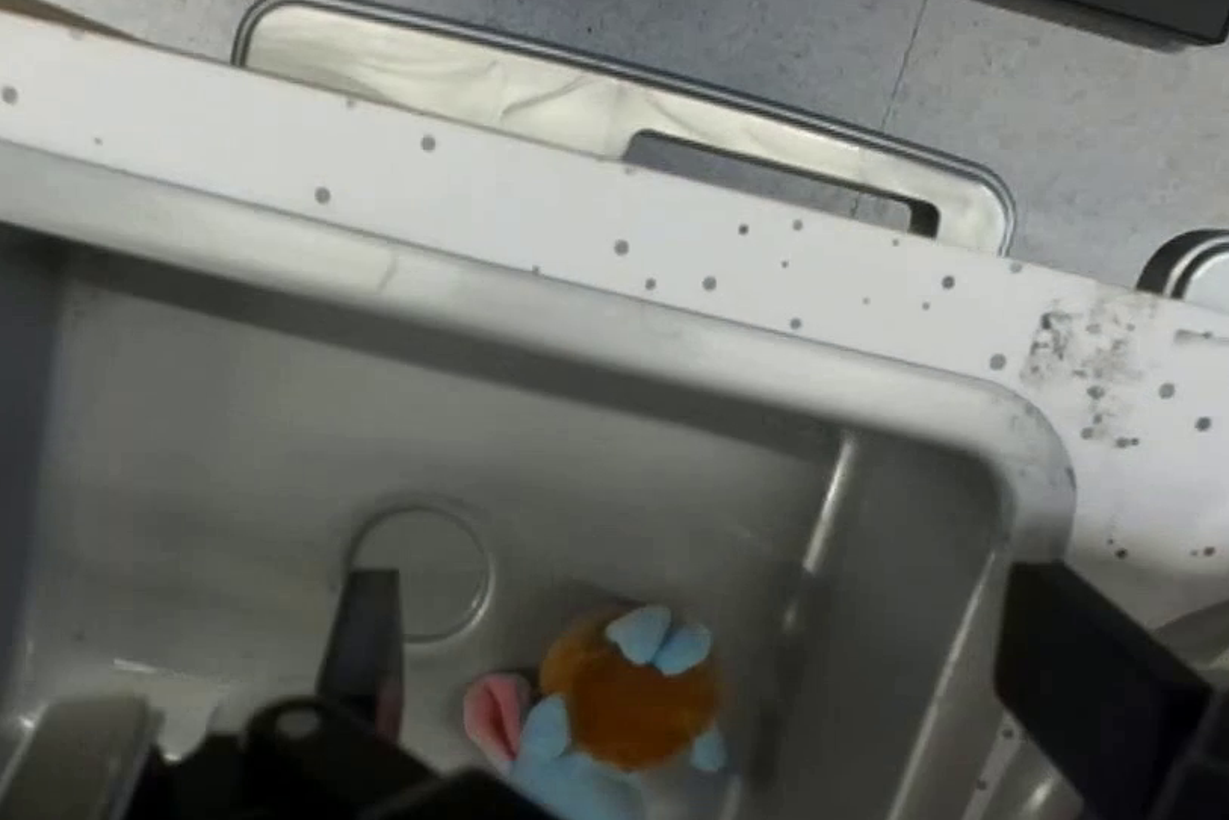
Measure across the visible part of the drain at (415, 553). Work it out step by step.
Real size ≈ 3.9 cm
Edges: (384, 513), (468, 622)
Apparent size = √((468 - 384)² + (622 - 513)²) = 138 px
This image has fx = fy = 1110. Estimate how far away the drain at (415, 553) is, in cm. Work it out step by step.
Distance from the camera = focal length · real size / apparent size = 1110 · 3.9 / 138 = 31.4 cm
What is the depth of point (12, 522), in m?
0.291
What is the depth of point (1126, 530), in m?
0.237
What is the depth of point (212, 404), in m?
0.298
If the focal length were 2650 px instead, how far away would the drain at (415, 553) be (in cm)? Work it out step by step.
Distance from the camera = focal length · real size / apparent size = 2650 · 3.9 / 138 = 74.9 cm
